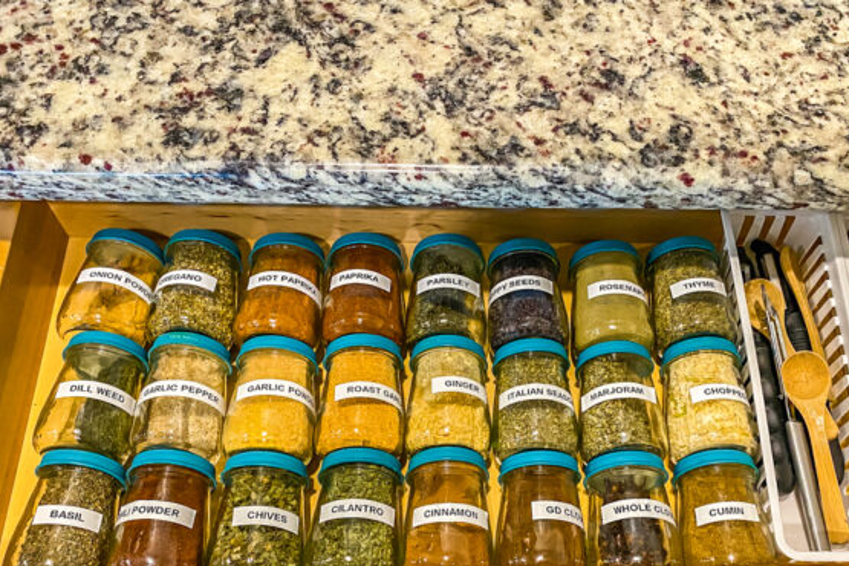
> Planning a pinch grasp on the spice jar at (182, 395): how wide is it?
2.0 inches
> Judging true size rather than image size, which is larger, the kitchen utensil at (814, 413) or the white label at (182, 392)?
The kitchen utensil
> The length of the blue lid at (83, 462) is what?
1.9 inches
